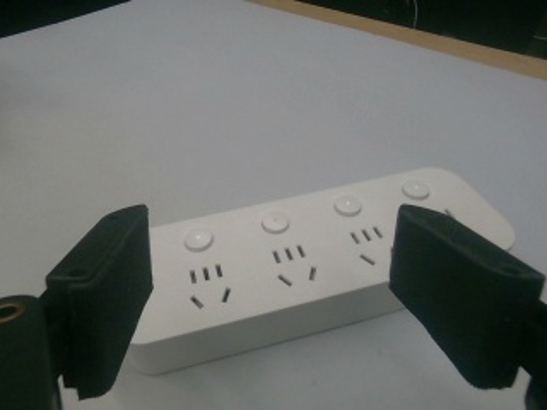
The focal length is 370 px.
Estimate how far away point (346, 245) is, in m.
0.187
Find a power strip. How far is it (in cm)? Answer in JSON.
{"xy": [311, 257], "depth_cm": 18.3}
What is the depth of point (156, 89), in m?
0.389
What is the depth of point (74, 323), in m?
0.066
